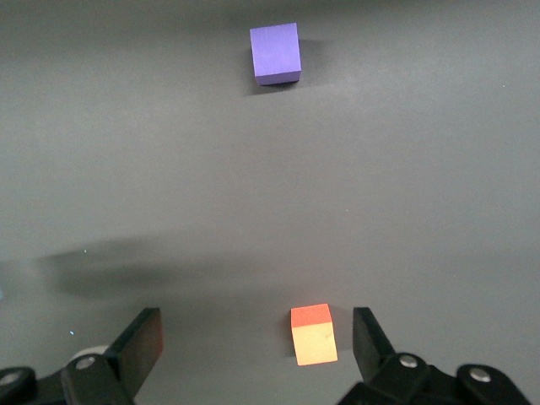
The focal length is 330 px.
Question: How far is the orange block seen at (313, 333) from the purple block seen at (276, 51)? Report lengths in centimetres. A rough figure will do.
Answer: Approx. 40 centimeters

Question: Does the orange block seen at (313, 333) surpass 13 centimeters in width?
Answer: Nope

Question: What's the depth of the orange block seen at (313, 333) in this frame? Report lengths in centimetres. A rough figure will do.
Answer: Approx. 48 centimeters

Question: How far from the camera would you say the purple block seen at (276, 51) is? Report lengths in centimetres. A rough figure will do.
Answer: Approx. 42 centimeters

